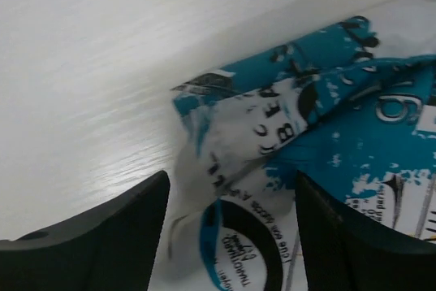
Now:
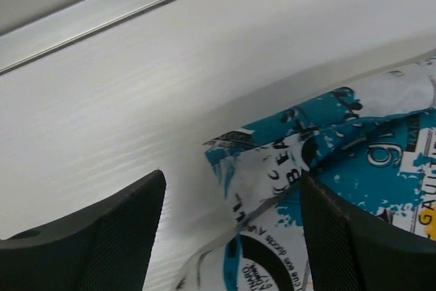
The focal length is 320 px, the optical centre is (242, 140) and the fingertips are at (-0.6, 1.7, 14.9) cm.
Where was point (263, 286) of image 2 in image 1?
[246, 257]
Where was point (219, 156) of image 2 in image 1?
[190, 105]
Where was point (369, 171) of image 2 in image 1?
[377, 128]
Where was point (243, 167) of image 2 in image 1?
[221, 119]
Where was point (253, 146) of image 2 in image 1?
[234, 93]
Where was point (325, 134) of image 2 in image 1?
[328, 80]
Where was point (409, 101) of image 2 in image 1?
out of view
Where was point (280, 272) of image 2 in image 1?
[266, 242]
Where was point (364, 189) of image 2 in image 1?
[369, 150]
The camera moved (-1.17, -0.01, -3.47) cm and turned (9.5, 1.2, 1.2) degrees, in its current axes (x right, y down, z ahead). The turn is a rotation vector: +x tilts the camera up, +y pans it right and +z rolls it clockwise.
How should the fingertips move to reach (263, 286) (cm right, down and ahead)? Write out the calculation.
Match in image 1: (246, 257)
Lens distortion: small
With the camera's turn undone = (246, 257) rotated by (-9.5, -1.2, -1.2) degrees = (243, 322)
Shift in y = 322 - 286 = 36 px
Pixels from centre = 322 - 140 = 182 px
Depth = (focal length * move down - pixels from centre * move ahead) / shift = (320 * (-0.01) - 182 * (-3.47)) / 36 = (-3.2 - (-631.54)) / 36 = 628.34 / 36 = 17.5 cm
Right of the camera = (x - centre x) * depth / focal length = (263 - 242) * 17.5 / 320 = 1.1 cm
Down from the camera = (y - centre y) * depth / focal length = (286 - 140) * 17.5 / 320 = 8.0 cm
Offset = (right, down, depth) - fingertips = (1.1, 8.0, 17.5) - (-0.6, 1.7, 14.9) = (1.7, 6.3, 2.6) cm
Is that point where the fingertips would close? no
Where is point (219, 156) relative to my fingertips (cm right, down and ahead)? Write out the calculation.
Match in image 1: (190, 105)
Lens distortion: small
With the camera's turn undone = (190, 105) rotated by (-9.5, -1.2, -1.2) degrees = (183, 159)
Shift in x = 183 - 219 = -36 px
Pixels from centre = 183 - 242 = -59 px
Depth = (focal length * move right - pixels from centre * move ahead) / shift = (320 * (-1.17) - (-59) * (-3.47)) / (-36) = (-374.4 - 204.73) / (-36) = -579.13 / (-36) = 16.1 cm
Right of the camera = (x - centre x) * depth / focal length = (219 - 242) * 16.1 / 320 = -1.2 cm
Down from the camera = (y - centre y) * depth / focal length = (156 - 140) * 16.1 / 320 = 0.8 cm
Offset = (right, down, depth) - fingertips = (-1.2, 0.8, 16.1) - (-0.6, 1.7, 14.9) = (-0.6, -0.9, 1.2) cm
Is that point where the fingertips would close? maybe
